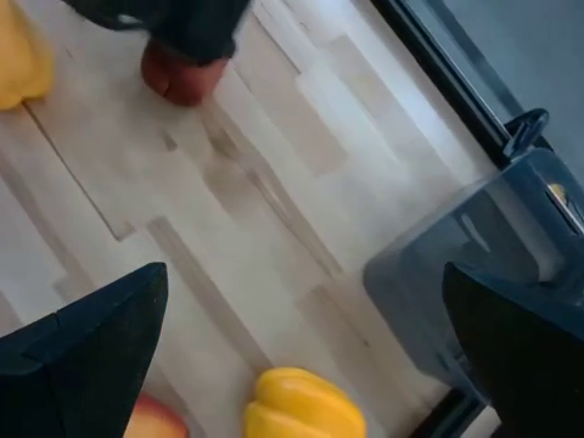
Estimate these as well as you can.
Question: Find how much deeper the yellow pepper located at (305, 408) is than pixel (576, 318) in this image. Roughly is fine. Say it as you would aloud.
Answer: One hundred ninety-six millimetres

Question: Find how much deeper pixel (578, 72) is than pixel (371, 301) in this image. Roughly is fine. Say it as you would aloud.
Answer: One thousand three hundred sixty-two millimetres

Question: Find how much deeper pixel (574, 262) is than pixel (187, 242) in this image. Roughly is fine. Say it as you would aloud.
Answer: Sixty-four millimetres

Question: Find how much deeper pixel (487, 222) is than pixel (24, 29) in this image. Roughly is fine. Say it as you would aloud.
Answer: One hundred thirty-five millimetres

